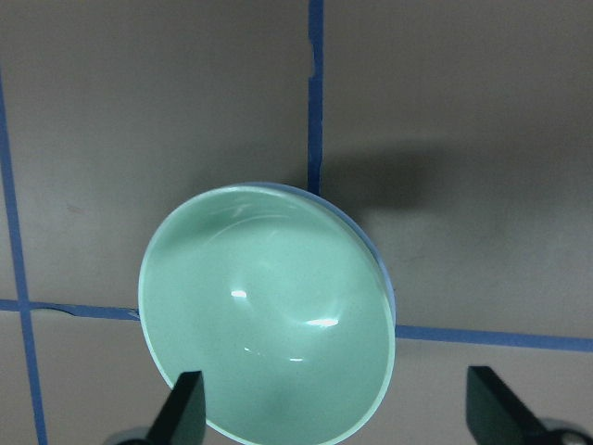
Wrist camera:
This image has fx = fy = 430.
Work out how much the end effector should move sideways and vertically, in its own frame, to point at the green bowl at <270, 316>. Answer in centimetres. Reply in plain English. The in-plane displacement from the gripper axis to the green bowl at <270, 316> amounts to 3.3 centimetres to the left and 2.3 centimetres down.
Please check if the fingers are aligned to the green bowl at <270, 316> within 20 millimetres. no
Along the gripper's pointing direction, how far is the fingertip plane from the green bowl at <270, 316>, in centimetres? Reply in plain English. For the fingertips to be even with the green bowl at <270, 316>, the arm must advance 14.0 centimetres.
